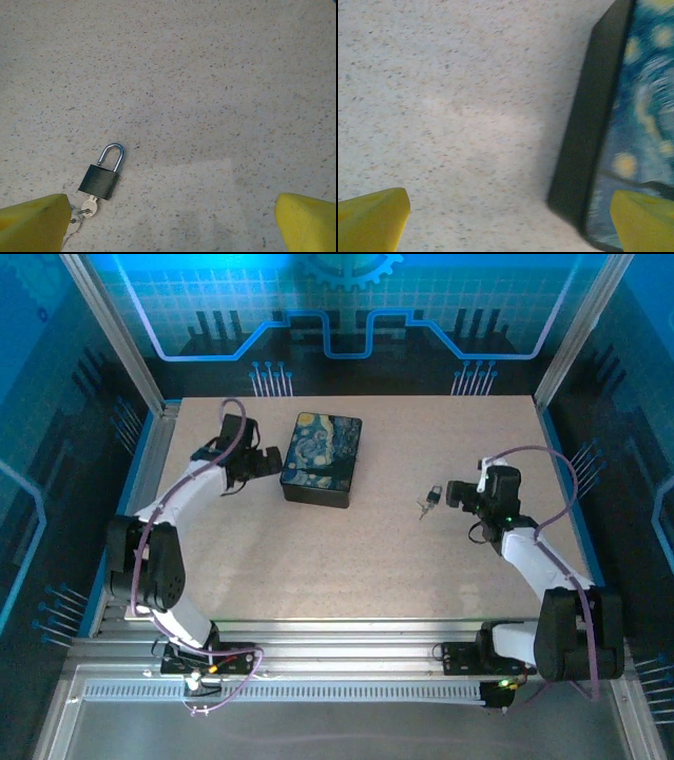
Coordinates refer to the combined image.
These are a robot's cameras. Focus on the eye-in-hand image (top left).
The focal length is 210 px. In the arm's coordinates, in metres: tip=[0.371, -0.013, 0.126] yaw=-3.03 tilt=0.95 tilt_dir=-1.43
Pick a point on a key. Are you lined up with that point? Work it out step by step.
Key: pixel (91, 208)
Where the gripper would land if lowered straight down: (177, 221)
Error right in the picture ≈ -0.085 m
Error up in the picture ≈ 0.013 m
Picture right, in the arm's axes = (cos(yaw), sin(yaw)) = (cos(-3.03), sin(-3.03)) = (-0.994, -0.111)
Picture up, in the arm's axes = (-sin(yaw), cos(yaw)) = (0.111, -0.994)
Move = error right × picture right + error up × picture up = -0.085 × (-0.994, -0.111) + 0.013 × (0.111, -0.994) = (0.086, -0.003) m
Target = tip + move = (0.371, -0.013) + (0.086, -0.003) = (0.457, -0.016) m
Length of the move = √(0.086² + (-0.003)²) = 0.086 m
Lined up (within 0.02 m)? 0.086 ≥ 0.02, so no
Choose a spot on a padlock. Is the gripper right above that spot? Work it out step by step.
Padlock: pixel (98, 181)
Where the gripper would land if lowered straight down: (177, 221)
Error right in the picture ≈ -0.078 m
Error up in the picture ≈ 0.036 m
Picture right, in the arm's axes = (cos(yaw), sin(yaw)) = (cos(-3.03), sin(-3.03)) = (-0.994, -0.111)
Picture up, in the arm's axes = (-sin(yaw), cos(yaw)) = (0.111, -0.994)
Move = error right × picture right + error up × picture up = -0.078 × (-0.994, -0.111) + 0.036 × (0.111, -0.994) = (0.082, -0.027) m
Target = tip + move = (0.371, -0.013) + (0.082, -0.027) = (0.453, -0.040) m
Length of the move = √(0.082² + (-0.027)²) = 0.086 m
Lined up (within 0.02 m)? 0.086 ≥ 0.02, so no
